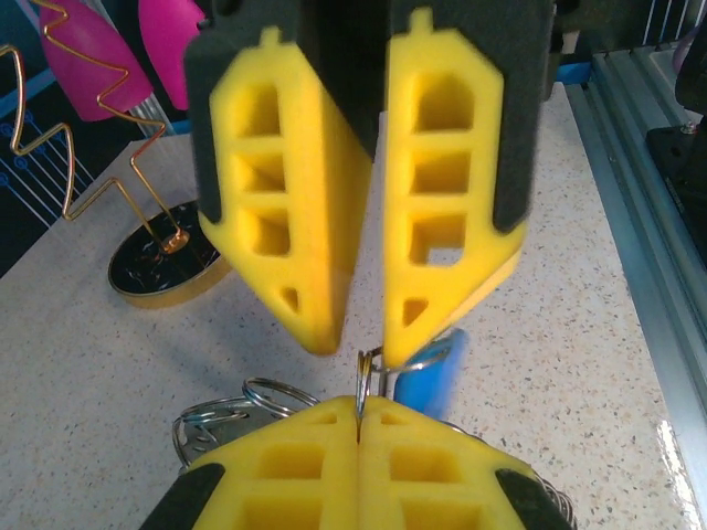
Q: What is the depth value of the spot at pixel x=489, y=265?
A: 0.076 metres
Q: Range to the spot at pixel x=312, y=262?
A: 0.086 metres
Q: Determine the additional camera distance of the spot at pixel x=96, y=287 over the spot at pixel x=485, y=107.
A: 0.414 metres
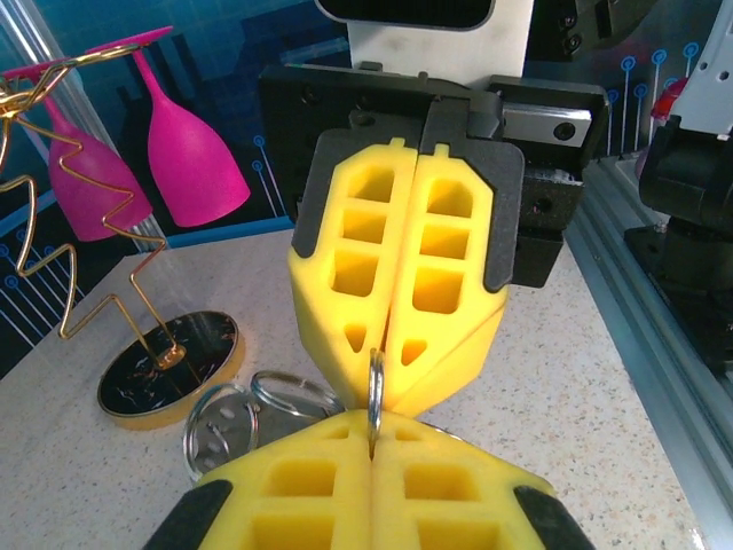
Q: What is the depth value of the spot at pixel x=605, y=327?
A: 0.390 metres
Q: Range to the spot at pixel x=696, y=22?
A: 0.539 metres
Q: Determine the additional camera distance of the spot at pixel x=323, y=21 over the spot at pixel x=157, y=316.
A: 0.132 metres
